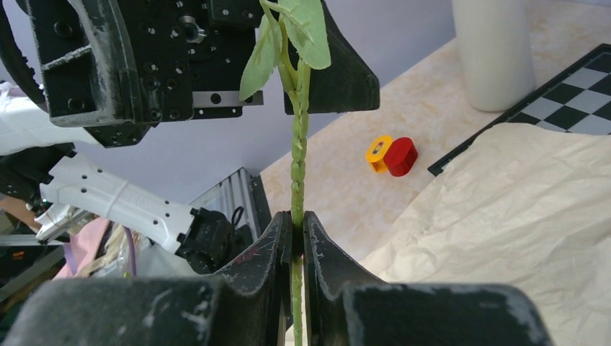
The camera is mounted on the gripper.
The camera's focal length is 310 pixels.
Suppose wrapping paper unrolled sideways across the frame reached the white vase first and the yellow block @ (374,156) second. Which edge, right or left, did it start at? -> right
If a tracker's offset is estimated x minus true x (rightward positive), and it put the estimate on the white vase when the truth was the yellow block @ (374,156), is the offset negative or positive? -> positive
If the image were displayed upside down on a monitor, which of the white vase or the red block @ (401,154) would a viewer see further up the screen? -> the red block
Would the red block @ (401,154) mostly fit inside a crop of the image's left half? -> no
